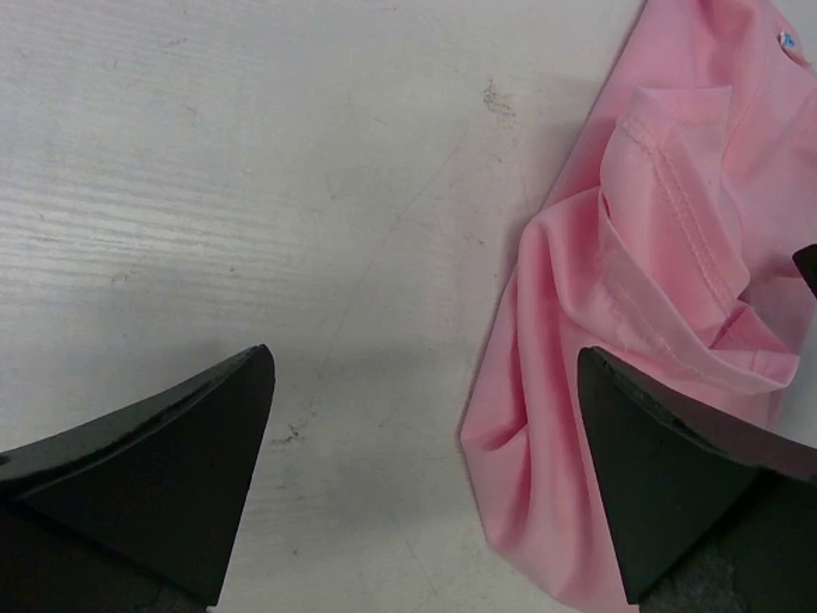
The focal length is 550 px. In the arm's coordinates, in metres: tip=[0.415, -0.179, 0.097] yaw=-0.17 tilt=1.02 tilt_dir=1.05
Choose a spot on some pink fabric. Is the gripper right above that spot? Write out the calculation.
Pink fabric: pixel (719, 112)
Spot straight below the gripper: (337, 345)
Gap right in the picture ≈ 0.159 m
Gap up in the picture ≈ 0.105 m
Picture right, in the arm's axes = (cos(yaw), sin(yaw)) = (cos(-0.17), sin(-0.17)) = (0.986, -0.169)
Picture up, in the arm's axes = (-sin(yaw), cos(yaw)) = (0.169, 0.986)
Move = gap right × picture right + gap up × picture up = 0.159 × (0.986, -0.169) + 0.105 × (0.169, 0.986) = (0.175, 0.077) m
New position = tip + move = (0.415, -0.179) + (0.175, 0.077) = (0.590, -0.102) m
Distance to move = √(0.175² + 0.077²) = 0.191 m
Lined up (within 0.02 m)? 0.191 ≥ 0.02, so no
